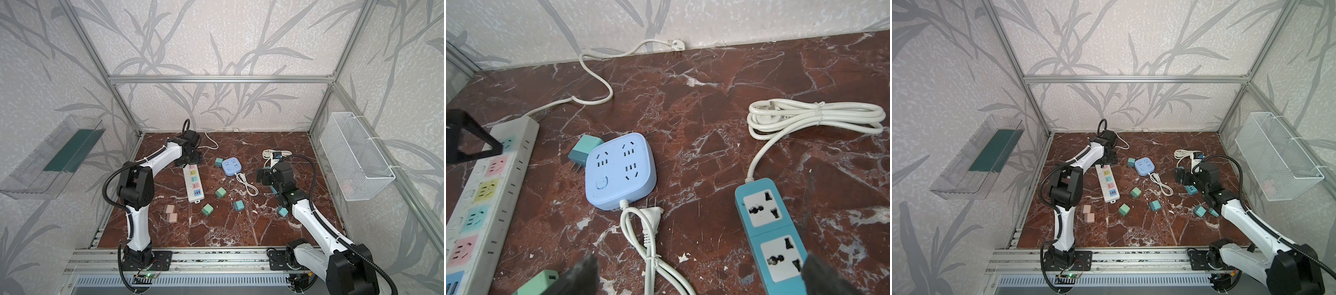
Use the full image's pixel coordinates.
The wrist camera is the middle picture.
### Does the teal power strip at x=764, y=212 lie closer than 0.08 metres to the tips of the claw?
no

